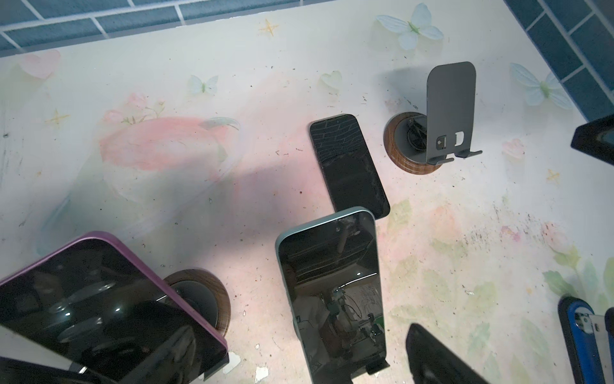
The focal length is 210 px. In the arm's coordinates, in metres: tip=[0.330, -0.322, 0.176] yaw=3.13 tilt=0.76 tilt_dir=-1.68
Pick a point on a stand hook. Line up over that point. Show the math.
Stand hook: pixel (376, 367)
Going straight down, the gripper lands at: (288, 313)
Error right in the image ≈ 0.083 m
Error up in the image ≈ -0.050 m
Image right, in the arm's axes = (cos(yaw), sin(yaw)) = (cos(3.13), sin(3.13)) = (-1.000, 0.012)
Image up, in the arm's axes = (-sin(yaw), cos(yaw)) = (-0.012, -1.000)
Move = error right * image right + error up * image up = 0.083 * (-1.000, 0.012) + (-0.050) * (-0.012, -1.000) = (-0.082, 0.051) m
New position = tip + move = (0.330, -0.322) + (-0.082, 0.051) = (0.248, -0.271) m
Length of the move = sqrt((-0.082)^2 + 0.051^2) = 0.097 m
Lined up before moving (within 0.02 m)? 0.097 >= 0.02, so no
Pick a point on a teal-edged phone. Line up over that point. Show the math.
Teal-edged phone: pixel (332, 292)
Going straight down, the gripper lands at: (288, 313)
Error right in the image ≈ 0.031 m
Error up in the image ≈ 0.012 m
Image right, in the arm's axes = (cos(yaw), sin(yaw)) = (cos(3.13), sin(3.13)) = (-1.000, 0.012)
Image up, in the arm's axes = (-sin(yaw), cos(yaw)) = (-0.012, -1.000)
Move = error right * image right + error up * image up = 0.031 * (-1.000, 0.012) + 0.012 * (-0.012, -1.000) = (-0.031, -0.012) m
New position = tip + move = (0.330, -0.322) + (-0.031, -0.012) = (0.299, -0.334) m
Length of the move = sqrt((-0.031)^2 + (-0.012)^2) = 0.033 m
Lined up before moving (within 0.02 m)? 0.033 >= 0.02, so no
